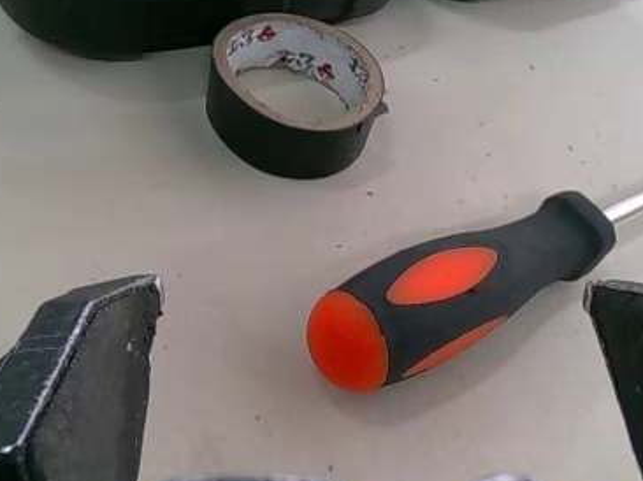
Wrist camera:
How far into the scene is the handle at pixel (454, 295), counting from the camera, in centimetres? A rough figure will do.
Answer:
15
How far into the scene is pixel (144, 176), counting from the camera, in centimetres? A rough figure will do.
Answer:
18
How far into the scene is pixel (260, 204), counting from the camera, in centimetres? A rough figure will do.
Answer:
18
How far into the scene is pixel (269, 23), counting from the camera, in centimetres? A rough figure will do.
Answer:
20
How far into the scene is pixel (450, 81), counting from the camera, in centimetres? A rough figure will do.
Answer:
24
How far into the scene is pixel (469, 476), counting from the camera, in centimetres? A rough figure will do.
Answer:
15
